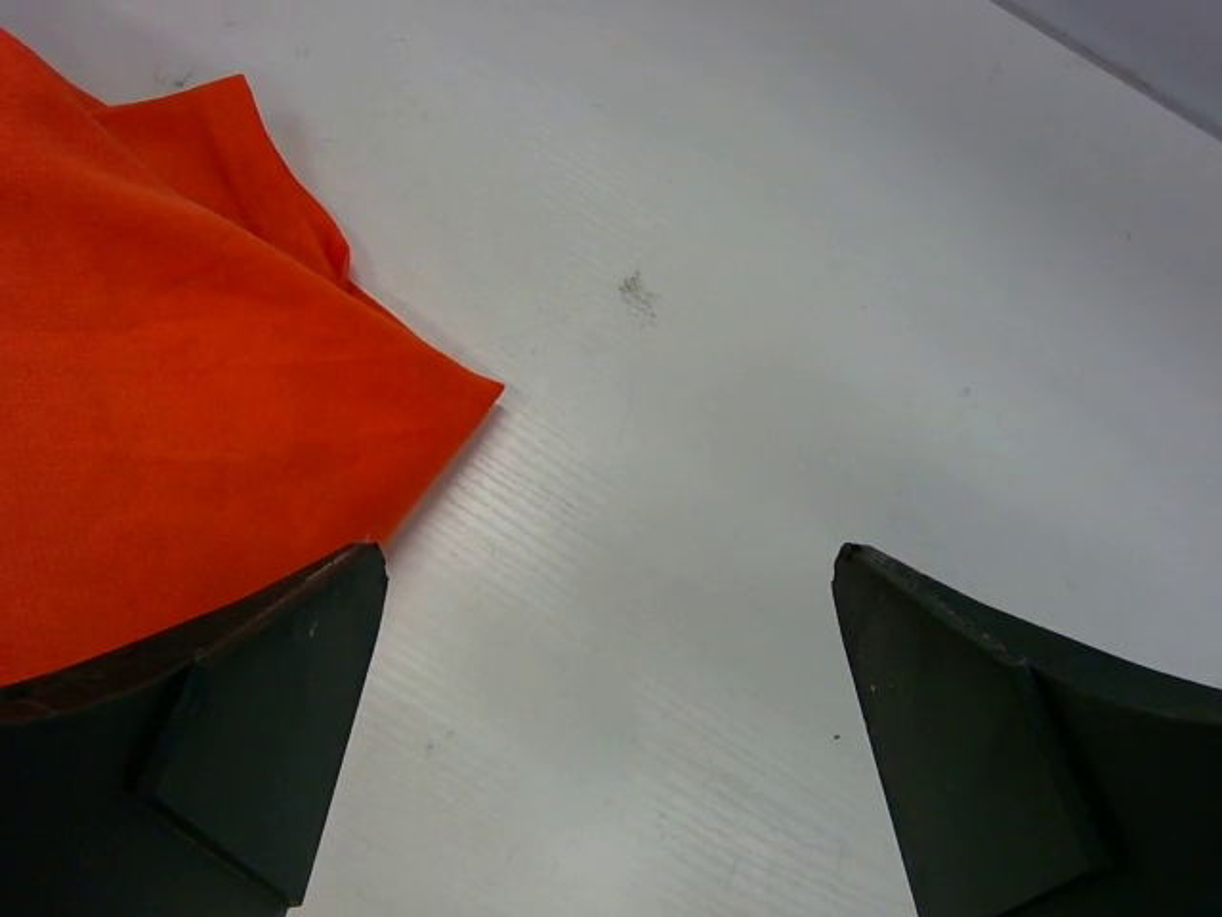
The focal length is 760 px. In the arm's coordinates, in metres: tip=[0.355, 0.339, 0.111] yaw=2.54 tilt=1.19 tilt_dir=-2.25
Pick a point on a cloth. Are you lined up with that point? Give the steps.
Cloth: pixel (222, 419)
Where the gripper would land, going straight down: (549, 622)
Gap right in the picture ≈ -0.102 m
Gap up in the picture ≈ 0.055 m
Picture right, in the arm's axes = (cos(yaw), sin(yaw)) = (cos(2.54), sin(2.54)) = (-0.824, 0.566)
Picture up, in the arm's axes = (-sin(yaw), cos(yaw)) = (-0.566, -0.824)
Move = gap right * picture right + gap up * picture up = -0.102 * (-0.824, 0.566) + 0.055 * (-0.566, -0.824) = (0.053, -0.103) m
New position = tip + move = (0.355, 0.339) + (0.053, -0.103) = (0.408, 0.236) m
Distance to move = sqrt(0.053^2 + (-0.103)^2) = 0.116 m
Lined up (within 0.02 m)? 0.116 >= 0.02, so no
